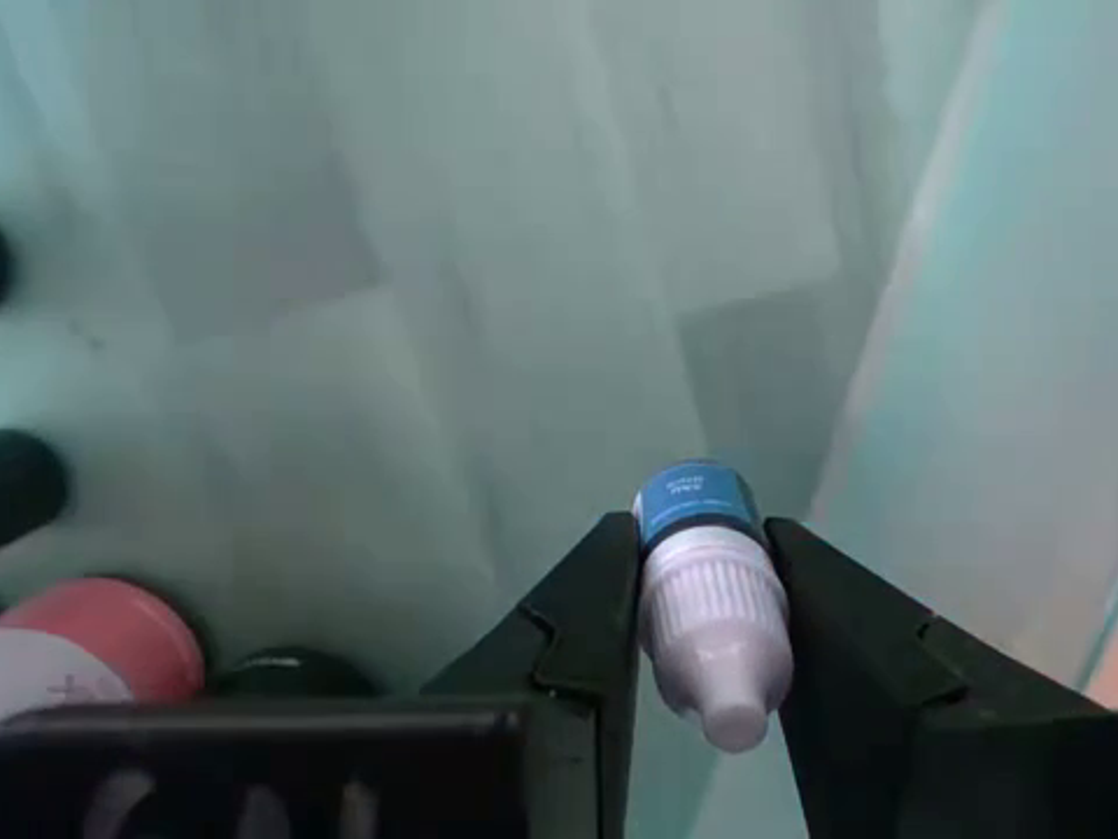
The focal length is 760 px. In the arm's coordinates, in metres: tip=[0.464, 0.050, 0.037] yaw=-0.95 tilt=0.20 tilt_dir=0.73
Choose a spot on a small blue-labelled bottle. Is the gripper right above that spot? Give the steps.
Small blue-labelled bottle: pixel (706, 593)
Where the gripper would land: (717, 558)
Error right in the image ≈ -0.003 m
Error up in the image ≈ 0.006 m (as if seen from straight overhead; perspective puts the point's pixel below the landing spot)
Image right, in the arm's axes = (cos(yaw), sin(yaw)) = (cos(-0.95), sin(-0.95)) = (0.582, -0.813)
Image up, in the arm's axes = (-sin(yaw), cos(yaw)) = (0.813, 0.582)
Move = error right × image right + error up × image up = -0.003 × (0.582, -0.813) + 0.006 × (0.813, 0.582) = (0.003, 0.006) m
Target = tip + move = (0.464, 0.050) + (0.003, 0.006) = (0.467, 0.056) m
Distance to move = √(0.003² + 0.006²) = 0.007 m
Lined up (within 0.02 m)? 0.007 < 0.02, so yes
